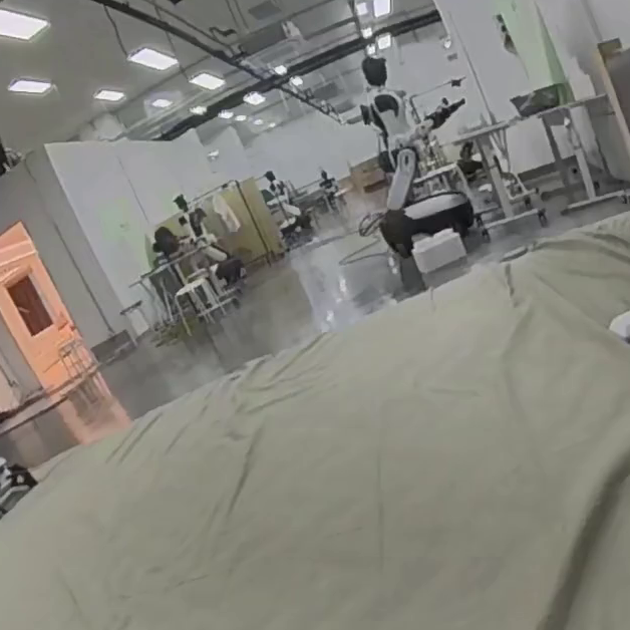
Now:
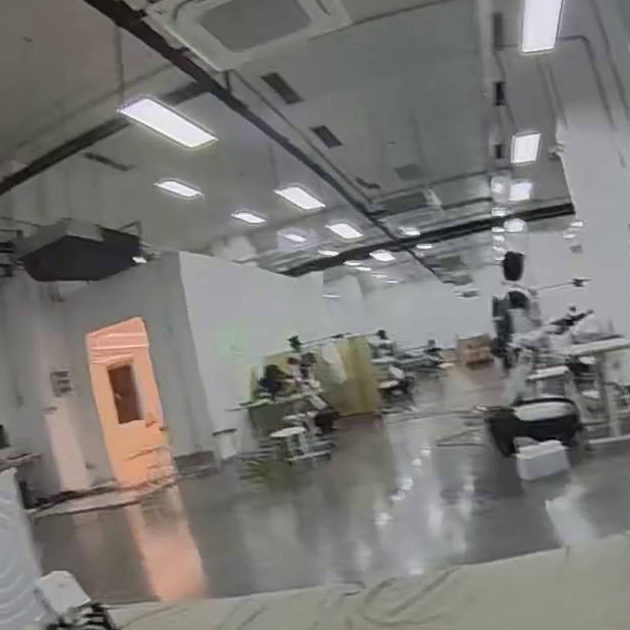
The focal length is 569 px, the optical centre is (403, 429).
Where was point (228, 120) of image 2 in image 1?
[60, 2]
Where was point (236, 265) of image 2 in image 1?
[107, 144]
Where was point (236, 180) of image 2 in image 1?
[85, 60]
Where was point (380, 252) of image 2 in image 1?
[251, 95]
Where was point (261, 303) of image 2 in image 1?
[140, 173]
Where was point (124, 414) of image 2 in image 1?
[35, 325]
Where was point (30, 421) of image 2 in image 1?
out of view
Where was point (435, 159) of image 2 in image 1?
out of view
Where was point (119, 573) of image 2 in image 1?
hidden
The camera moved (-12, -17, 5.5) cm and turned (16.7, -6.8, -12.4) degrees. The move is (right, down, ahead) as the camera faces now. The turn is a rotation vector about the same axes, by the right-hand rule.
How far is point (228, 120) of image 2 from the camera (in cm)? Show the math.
In image 1: (60, 2)
Lens distortion: too large to triangulate
Depth ≈ 650.5 cm
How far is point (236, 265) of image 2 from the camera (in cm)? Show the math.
In image 1: (107, 144)
Lens distortion: too large to triangulate
Depth ≈ 753.0 cm
